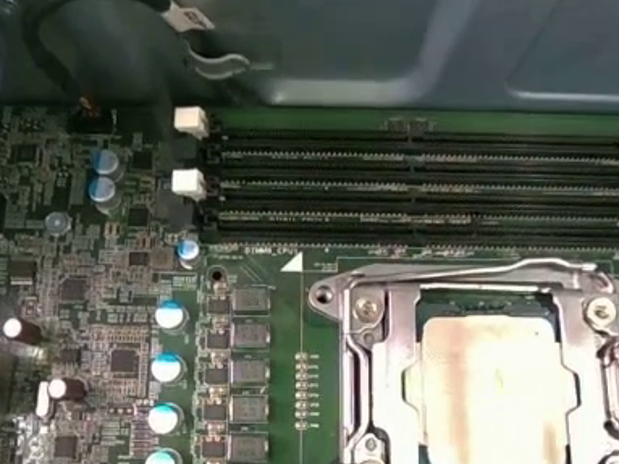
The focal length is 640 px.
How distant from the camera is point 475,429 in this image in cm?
17.6

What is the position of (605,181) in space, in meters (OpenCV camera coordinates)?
(0.093, -0.016, 0.204)

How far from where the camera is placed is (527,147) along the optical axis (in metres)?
0.207

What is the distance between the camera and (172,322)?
17.9 cm

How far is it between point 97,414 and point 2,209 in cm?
7.0

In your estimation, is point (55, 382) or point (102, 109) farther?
point (102, 109)

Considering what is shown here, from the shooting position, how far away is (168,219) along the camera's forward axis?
180 mm

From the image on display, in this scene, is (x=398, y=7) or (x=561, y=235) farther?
(x=561, y=235)

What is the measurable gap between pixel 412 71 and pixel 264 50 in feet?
0.152

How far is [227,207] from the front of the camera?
19.5cm

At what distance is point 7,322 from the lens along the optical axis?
18.5cm

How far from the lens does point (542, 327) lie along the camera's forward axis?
18.5cm

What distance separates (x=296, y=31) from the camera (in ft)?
0.589

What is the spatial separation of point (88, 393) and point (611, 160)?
6.97 inches

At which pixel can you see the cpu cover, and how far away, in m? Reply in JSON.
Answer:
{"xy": [382, 385], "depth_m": 0.180}

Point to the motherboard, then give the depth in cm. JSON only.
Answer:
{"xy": [120, 335], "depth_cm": 18.6}

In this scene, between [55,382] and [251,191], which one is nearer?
[55,382]

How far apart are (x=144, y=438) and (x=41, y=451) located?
0.095 ft

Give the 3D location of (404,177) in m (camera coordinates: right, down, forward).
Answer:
(0.030, -0.017, 0.202)
